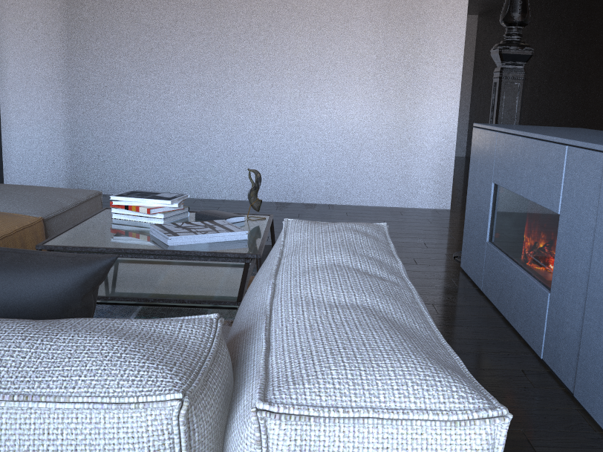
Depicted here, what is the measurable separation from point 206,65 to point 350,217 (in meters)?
1.82

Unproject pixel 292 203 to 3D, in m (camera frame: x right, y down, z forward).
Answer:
(-0.07, -0.20, 5.82)

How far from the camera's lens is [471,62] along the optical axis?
1130cm

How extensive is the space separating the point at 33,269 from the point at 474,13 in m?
11.1

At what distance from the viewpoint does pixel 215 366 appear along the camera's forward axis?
793 millimetres

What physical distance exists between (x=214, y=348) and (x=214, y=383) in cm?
6

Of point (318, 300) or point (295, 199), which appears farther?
point (295, 199)

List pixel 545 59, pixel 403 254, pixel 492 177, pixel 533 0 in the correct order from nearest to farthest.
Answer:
1. pixel 492 177
2. pixel 403 254
3. pixel 545 59
4. pixel 533 0

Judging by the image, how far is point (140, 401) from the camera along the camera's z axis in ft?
2.21

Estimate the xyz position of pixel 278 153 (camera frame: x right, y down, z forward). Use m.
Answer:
(-0.20, -0.64, 5.80)

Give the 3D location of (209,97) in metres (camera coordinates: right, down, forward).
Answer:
(-0.79, -1.11, 5.71)

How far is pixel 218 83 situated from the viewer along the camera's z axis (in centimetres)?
569

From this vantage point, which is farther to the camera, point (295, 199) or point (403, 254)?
point (295, 199)

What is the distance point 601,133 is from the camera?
9.84ft

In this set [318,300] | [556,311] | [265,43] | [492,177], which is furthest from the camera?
[265,43]

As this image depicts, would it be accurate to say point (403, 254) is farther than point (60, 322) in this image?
Yes

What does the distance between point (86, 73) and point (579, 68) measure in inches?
192

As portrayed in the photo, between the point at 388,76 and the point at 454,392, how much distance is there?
5.22m

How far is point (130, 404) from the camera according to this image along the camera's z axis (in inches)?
26.5

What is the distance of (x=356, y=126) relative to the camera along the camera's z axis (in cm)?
574

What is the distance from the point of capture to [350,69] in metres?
5.65

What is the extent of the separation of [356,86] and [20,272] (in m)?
4.94

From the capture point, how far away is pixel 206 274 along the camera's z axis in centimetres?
276
